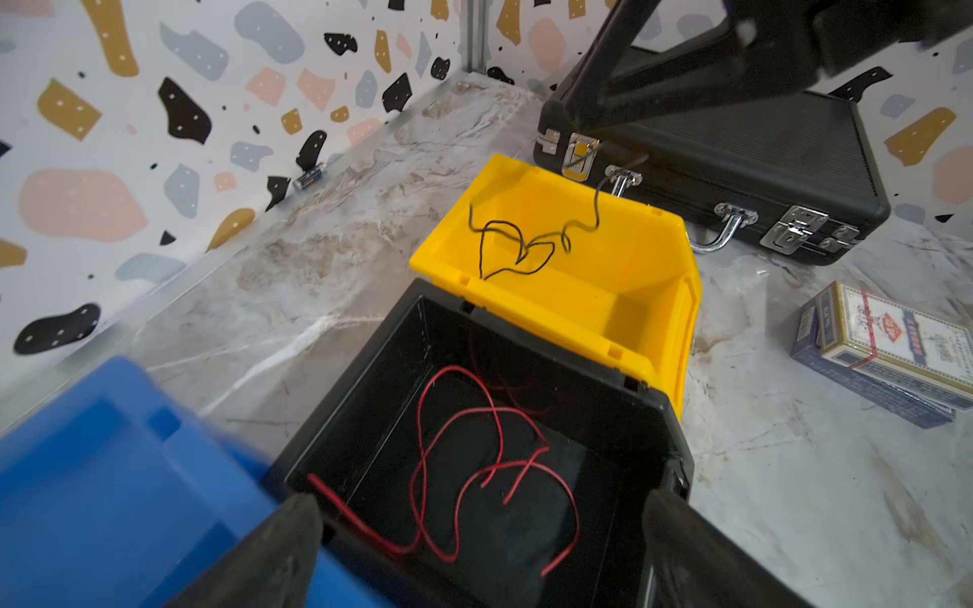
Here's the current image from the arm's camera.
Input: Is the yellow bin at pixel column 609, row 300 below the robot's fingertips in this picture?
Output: Nope
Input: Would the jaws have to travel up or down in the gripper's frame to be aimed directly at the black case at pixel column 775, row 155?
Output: up
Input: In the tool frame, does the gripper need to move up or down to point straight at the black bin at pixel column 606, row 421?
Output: down
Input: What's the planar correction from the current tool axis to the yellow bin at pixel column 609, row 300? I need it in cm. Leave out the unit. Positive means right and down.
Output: (10.4, 2.6)
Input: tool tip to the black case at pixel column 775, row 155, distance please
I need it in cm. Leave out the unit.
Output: 38.0
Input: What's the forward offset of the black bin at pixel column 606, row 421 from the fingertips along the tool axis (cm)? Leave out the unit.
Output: 7.6
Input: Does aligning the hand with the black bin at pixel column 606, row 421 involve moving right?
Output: Yep
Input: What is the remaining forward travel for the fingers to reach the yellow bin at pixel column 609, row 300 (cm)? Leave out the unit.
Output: 18.7
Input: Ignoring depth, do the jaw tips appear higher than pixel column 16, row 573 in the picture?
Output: Yep
